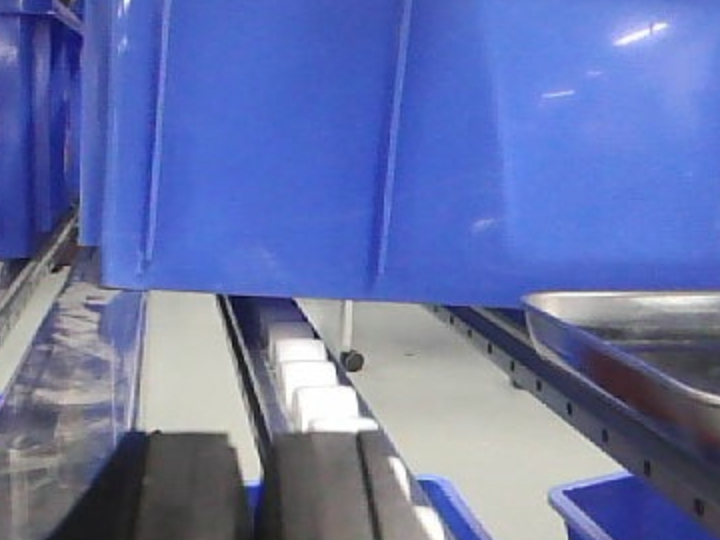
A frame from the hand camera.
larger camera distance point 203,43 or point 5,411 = point 203,43
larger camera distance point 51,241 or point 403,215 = point 51,241
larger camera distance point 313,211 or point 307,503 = point 313,211
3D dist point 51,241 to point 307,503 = 65.1 cm
